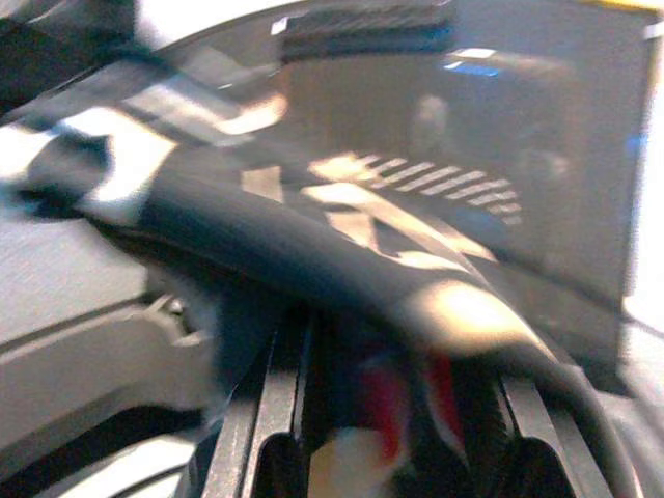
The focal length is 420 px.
The surface at 526,421 and the surface at 283,400 are 1.6 inches apart.
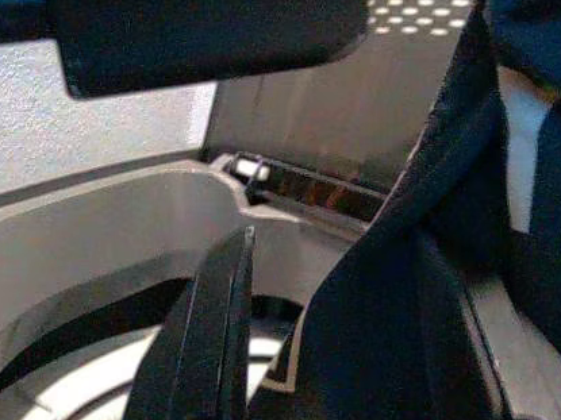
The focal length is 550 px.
The surface at 495,292 and the surface at 345,419 are 1.7 inches apart.
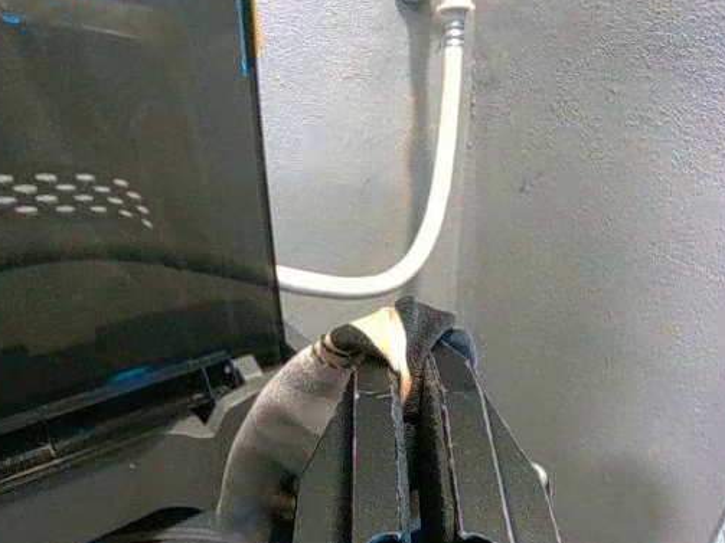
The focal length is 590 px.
The surface at 464,196 and the surface at 7,319 are 22.3 inches apart.
